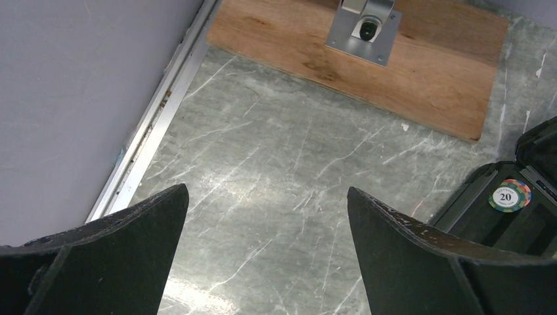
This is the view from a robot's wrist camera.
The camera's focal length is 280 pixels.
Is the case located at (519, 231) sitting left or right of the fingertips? Right, that's it.
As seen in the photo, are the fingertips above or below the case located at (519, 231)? The fingertips appear above the case located at (519, 231) in the photo.
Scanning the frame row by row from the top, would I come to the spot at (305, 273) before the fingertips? No.
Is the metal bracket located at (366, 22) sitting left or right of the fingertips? Right, that's it.
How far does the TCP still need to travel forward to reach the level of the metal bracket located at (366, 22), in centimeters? About 31.5 centimeters, forward only.
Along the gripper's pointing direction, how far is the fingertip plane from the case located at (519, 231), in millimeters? 82 millimeters or so.
